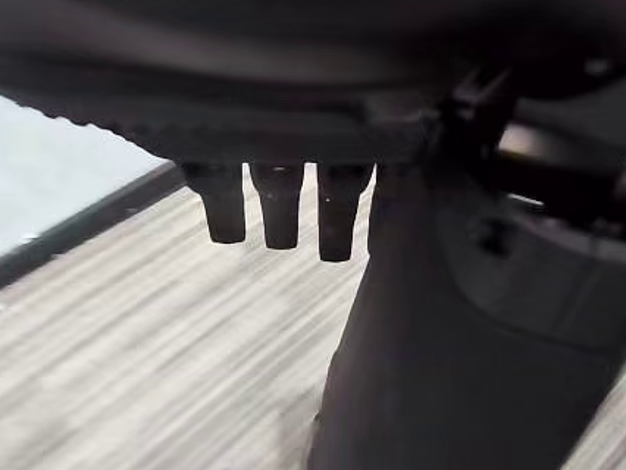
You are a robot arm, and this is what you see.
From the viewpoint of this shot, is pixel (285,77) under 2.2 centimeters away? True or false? false
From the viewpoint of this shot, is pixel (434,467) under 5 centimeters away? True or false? false
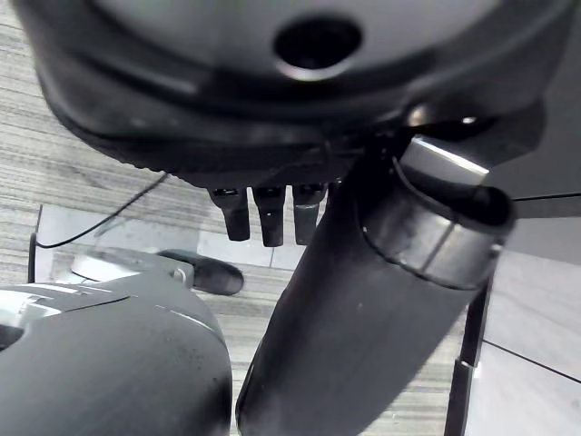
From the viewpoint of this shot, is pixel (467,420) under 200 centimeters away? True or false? true
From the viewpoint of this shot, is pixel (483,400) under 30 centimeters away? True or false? false
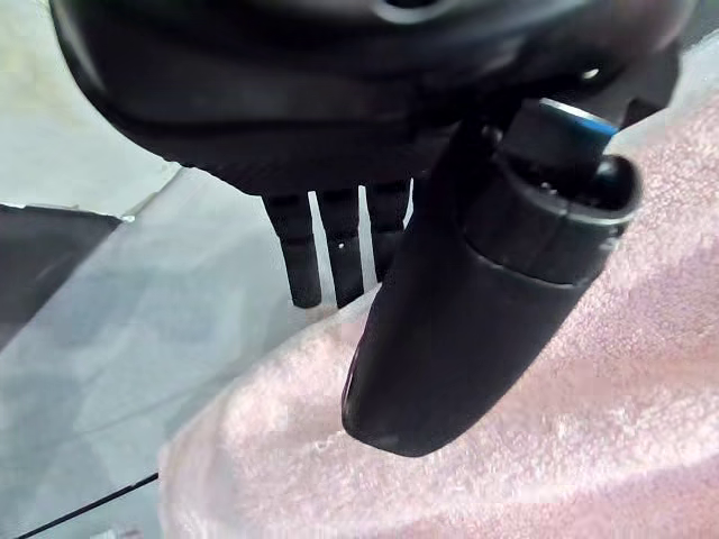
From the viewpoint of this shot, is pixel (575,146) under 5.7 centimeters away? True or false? true
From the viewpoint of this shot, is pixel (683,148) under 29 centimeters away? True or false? true
